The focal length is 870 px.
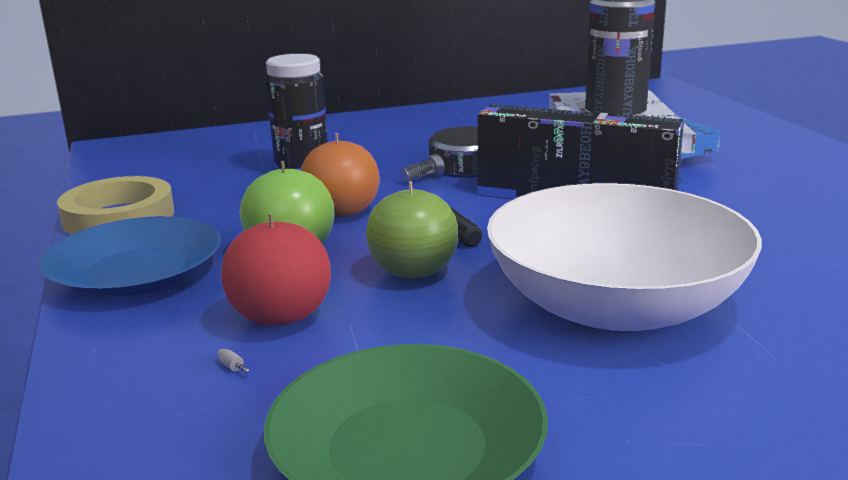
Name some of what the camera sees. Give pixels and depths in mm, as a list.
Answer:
- plate (130, 254): 766 mm

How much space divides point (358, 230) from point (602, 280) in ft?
0.785

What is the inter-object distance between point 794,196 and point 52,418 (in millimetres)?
696

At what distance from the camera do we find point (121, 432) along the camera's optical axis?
53.1 centimetres

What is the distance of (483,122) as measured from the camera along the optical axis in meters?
0.854

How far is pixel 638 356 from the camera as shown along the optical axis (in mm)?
595

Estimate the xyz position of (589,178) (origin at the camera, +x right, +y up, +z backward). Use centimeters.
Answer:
(15.9, 5.9, -83.4)

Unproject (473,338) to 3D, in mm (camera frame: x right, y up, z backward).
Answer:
(36, -71, -623)

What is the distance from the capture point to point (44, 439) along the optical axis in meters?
0.527

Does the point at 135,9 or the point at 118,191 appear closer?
the point at 118,191

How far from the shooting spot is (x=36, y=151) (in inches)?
165.23

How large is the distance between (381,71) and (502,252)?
2.258 feet

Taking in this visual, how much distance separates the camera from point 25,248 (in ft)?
10.229

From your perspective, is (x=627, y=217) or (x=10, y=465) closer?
(x=10, y=465)

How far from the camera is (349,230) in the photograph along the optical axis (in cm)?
81.3

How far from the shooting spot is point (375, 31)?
3.997ft

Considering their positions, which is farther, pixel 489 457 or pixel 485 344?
pixel 485 344

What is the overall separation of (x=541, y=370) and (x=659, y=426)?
0.090m
